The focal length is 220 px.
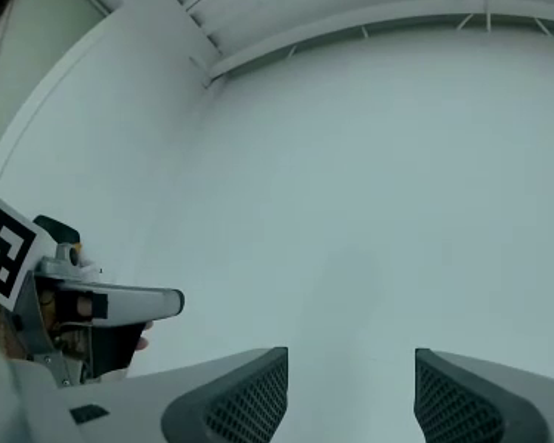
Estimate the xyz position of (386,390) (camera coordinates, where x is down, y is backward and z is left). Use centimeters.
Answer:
(41.1, -40.2, -23.6)

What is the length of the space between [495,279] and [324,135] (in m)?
0.815

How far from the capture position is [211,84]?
1.922 meters

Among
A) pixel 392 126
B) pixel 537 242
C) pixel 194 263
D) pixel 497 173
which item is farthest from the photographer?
pixel 194 263

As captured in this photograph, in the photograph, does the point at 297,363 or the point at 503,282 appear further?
the point at 297,363

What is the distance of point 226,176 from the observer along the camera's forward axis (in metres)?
1.157

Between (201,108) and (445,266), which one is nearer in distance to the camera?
(445,266)

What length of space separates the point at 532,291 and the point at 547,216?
8.77 inches

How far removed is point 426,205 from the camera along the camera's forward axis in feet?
1.751

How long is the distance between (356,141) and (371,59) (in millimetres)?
645

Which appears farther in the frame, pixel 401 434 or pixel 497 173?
pixel 497 173

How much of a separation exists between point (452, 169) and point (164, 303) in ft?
2.430

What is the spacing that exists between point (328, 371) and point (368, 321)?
0.578 feet

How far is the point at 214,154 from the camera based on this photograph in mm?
1345

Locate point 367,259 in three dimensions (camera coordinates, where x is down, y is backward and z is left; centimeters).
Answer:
(10.5, -57.5, -24.6)

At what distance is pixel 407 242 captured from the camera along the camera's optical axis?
1.723 ft

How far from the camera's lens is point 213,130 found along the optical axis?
5.023 feet

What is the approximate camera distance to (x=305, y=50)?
1.474m

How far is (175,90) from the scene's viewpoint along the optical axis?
1.680 metres

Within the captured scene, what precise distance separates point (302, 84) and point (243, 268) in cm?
105.7

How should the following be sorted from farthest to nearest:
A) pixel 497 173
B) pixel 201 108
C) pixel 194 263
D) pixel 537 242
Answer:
pixel 201 108 → pixel 194 263 → pixel 497 173 → pixel 537 242

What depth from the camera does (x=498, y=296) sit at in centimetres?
33.0

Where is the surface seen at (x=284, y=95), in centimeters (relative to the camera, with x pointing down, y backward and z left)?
(-73.8, -125.2, -1.1)
